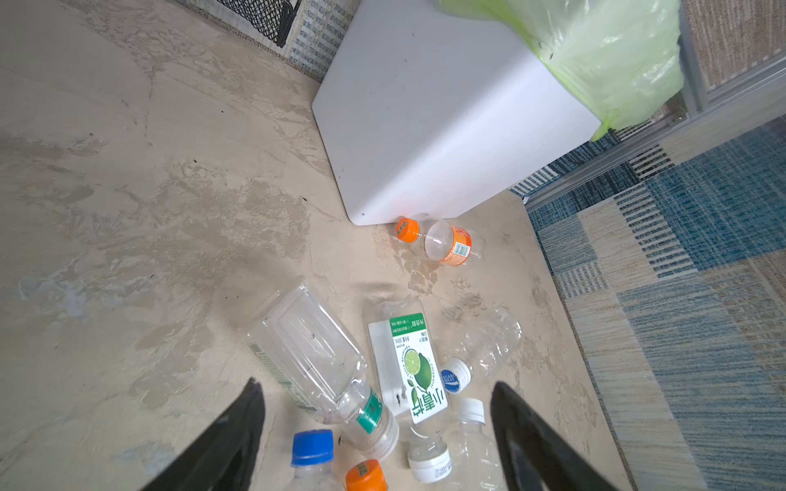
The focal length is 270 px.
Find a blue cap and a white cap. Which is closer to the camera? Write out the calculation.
Blue cap: pixel (312, 444), depth ≈ 20.1 cm
White cap: pixel (432, 469), depth ≈ 25.6 cm
Depths: 20.1 < 25.6
Answer: blue cap
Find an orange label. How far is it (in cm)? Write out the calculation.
Position in the image: (457, 256)
Endpoints: (453, 265), (463, 229)
Span in the image = √((463 − 453)² + (265 − 229)²) = 37 px
Actual span ≈ 5.3 cm
Distance = focal length × actual span ÷ span in the image = 270 × 5.3 ÷ 37 = 38.7 cm
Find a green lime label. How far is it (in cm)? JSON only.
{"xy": [369, 416], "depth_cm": 23.6}
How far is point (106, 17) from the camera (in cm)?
28.0
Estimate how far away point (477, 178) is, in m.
0.36
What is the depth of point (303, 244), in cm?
31.1
